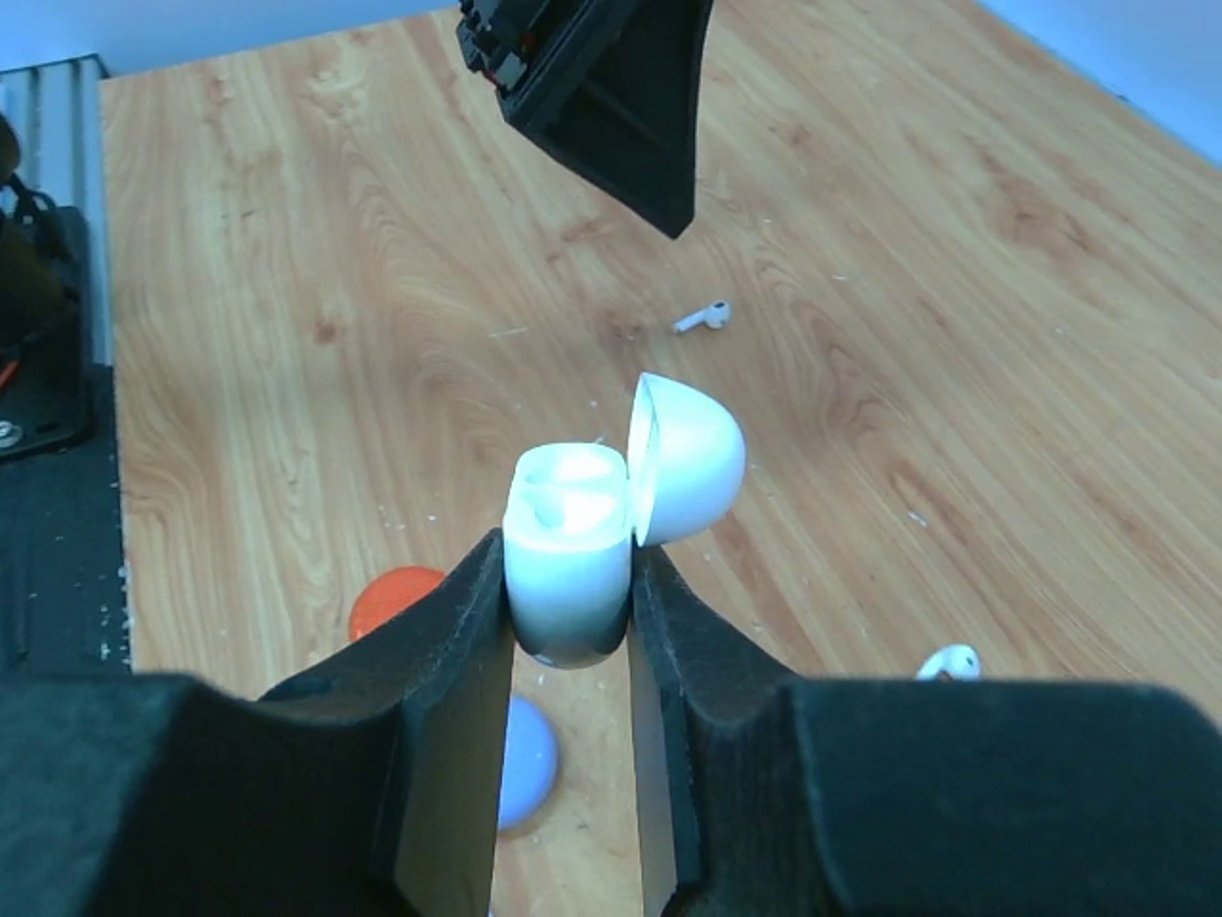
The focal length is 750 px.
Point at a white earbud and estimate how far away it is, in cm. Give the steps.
Location: (957, 660)
Edges: (927, 661), (978, 661)
Apparent size = 978 - 927 = 51 px
Physical size ≈ 2.1 cm
Depth = focal length · physical size / apparent size = 750 · 2.1 / 51 = 30.9 cm
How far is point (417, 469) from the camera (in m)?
0.372
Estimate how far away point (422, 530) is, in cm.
35.2
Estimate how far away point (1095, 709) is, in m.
0.034
